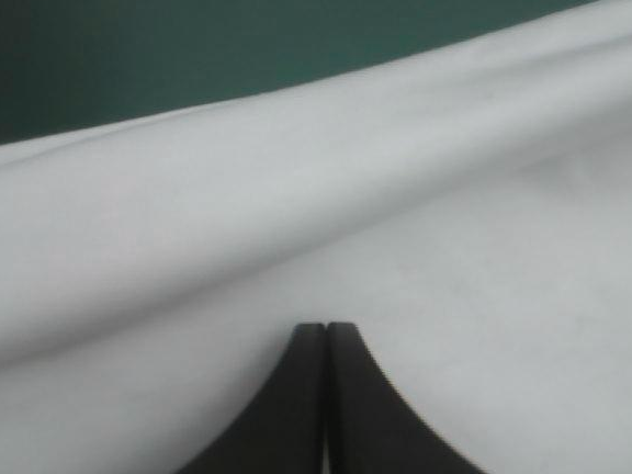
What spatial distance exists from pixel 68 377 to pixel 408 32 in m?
0.124

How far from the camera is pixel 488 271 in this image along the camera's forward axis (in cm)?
14.6

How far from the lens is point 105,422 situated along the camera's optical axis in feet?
0.390

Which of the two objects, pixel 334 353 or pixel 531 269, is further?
pixel 531 269

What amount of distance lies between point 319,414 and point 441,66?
10.0 cm

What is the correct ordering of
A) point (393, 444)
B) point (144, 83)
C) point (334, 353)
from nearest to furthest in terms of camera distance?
point (393, 444), point (334, 353), point (144, 83)

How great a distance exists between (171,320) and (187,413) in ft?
0.067

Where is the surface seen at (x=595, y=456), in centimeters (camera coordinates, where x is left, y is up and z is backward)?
(-7.2, -5.7, -14.2)

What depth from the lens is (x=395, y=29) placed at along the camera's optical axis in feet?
0.502

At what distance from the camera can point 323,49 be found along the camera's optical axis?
0.149 metres

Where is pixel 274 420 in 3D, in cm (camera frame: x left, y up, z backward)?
(0.6, -2.6, -8.0)

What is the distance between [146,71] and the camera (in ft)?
0.459

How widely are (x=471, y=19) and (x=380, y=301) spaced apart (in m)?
0.088

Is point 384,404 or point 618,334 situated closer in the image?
point 384,404

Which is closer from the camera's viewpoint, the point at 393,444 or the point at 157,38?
the point at 393,444

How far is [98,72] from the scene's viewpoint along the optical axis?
0.138 metres

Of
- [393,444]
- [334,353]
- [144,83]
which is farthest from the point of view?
[144,83]

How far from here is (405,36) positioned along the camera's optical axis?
0.154 m

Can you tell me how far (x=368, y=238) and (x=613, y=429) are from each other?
82mm

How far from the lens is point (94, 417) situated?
11.9cm

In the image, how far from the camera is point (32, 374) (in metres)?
0.117

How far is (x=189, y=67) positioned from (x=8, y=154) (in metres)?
0.048

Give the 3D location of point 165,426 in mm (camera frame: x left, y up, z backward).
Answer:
(33, -41, -121)
